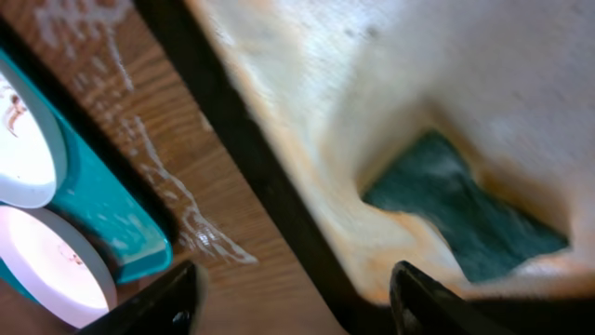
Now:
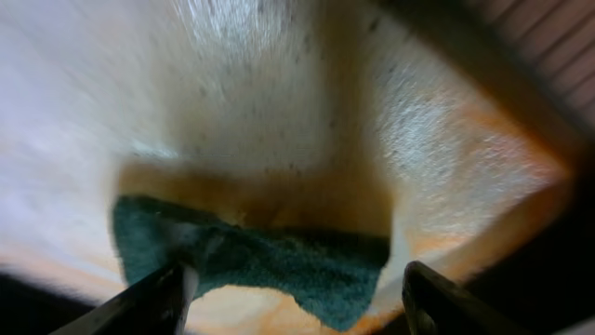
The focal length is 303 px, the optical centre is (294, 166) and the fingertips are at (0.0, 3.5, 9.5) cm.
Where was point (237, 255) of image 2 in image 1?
[463, 202]
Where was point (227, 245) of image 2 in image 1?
[460, 191]
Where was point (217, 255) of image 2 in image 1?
[454, 194]
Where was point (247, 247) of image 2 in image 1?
[470, 201]
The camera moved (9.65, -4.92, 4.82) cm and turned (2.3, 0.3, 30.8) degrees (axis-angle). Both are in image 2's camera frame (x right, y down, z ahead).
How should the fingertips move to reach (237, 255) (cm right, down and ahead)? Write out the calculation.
In image 1: (463, 202)
Lens distortion: small
Without the rotation = (463, 202) rotated by (-2.3, -0.3, -30.8) degrees = (459, 123)
Disparity in x = 459 - 237 = 222 px
Pixels from centre = 459 - 294 = 165 px
Depth = (focal length · move right - pixels from centre · move ahead) / disparity = (303 · 9.65 - 165 · 4.82) / 222 = (2923.95 - 795.3) / 222 = 2128.65 / 222 = 9.6 cm
Right of the camera = (x - centre x) · depth / focal length = (237 - 294) · 9.6 / 303 = -1.8 cm
Down from the camera = (y - centre y) · depth / focal length = (255 - 166) · 9.6 / 303 = 2.8 cm
From the fingertips = (right, down, depth) - fingertips = (-1.8, 2.8, 9.6) - (0.0, 3.5, 9.5) = (-1.8, -0.7, 0.1) cm
Would closing now pinch that exact spot? yes
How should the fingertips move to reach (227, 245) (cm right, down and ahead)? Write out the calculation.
In image 1: (460, 191)
Lens distortion: small
Without the rotation = (460, 191) rotated by (-2.3, -0.3, -30.8) degrees = (450, 115)
Disparity in x = 450 - 227 = 223 px
Pixels from centre = 450 - 294 = 156 px
Depth = (focal length · move right - pixels from centre · move ahead) / disparity = (303 · 9.65 - 156 · 4.82) / 223 = (2923.95 - 751.92) / 223 = 2172.03 / 223 = 9.7 cm
Right of the camera = (x - centre x) · depth / focal length = (227 - 294) · 9.7 / 303 = -2.1 cm
Down from the camera = (y - centre y) · depth / focal length = (245 - 166) · 9.7 / 303 = 2.5 cm
From the fingertips = (right, down, depth) - fingertips = (-2.1, 2.5, 9.7) - (0.0, 3.5, 9.5) = (-2.1, -1.0, 0.2) cm
Would closing now pinch that exact spot? maybe
